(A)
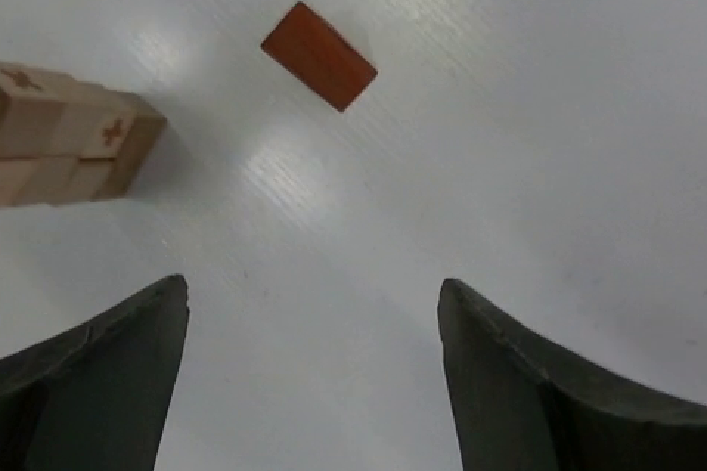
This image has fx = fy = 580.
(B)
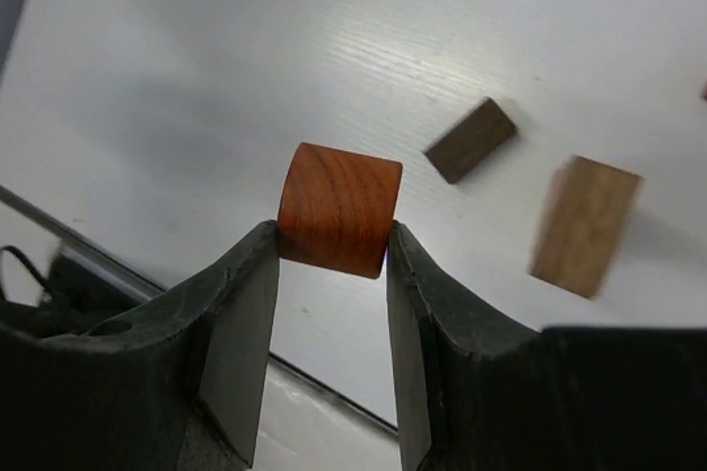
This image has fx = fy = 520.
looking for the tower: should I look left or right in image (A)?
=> left
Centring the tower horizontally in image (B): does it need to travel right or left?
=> left
